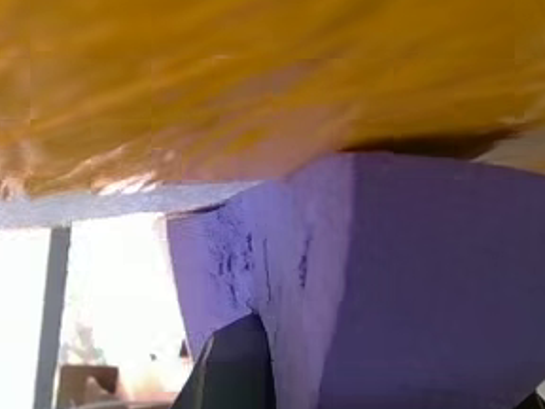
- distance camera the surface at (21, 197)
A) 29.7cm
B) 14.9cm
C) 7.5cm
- C) 7.5cm
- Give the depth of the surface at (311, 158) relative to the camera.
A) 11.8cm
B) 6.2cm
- B) 6.2cm
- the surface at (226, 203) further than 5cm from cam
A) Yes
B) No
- A) Yes
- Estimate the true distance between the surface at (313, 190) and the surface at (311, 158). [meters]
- 0.003m
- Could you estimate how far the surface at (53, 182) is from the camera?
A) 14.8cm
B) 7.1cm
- B) 7.1cm
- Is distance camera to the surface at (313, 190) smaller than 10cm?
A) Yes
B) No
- A) Yes
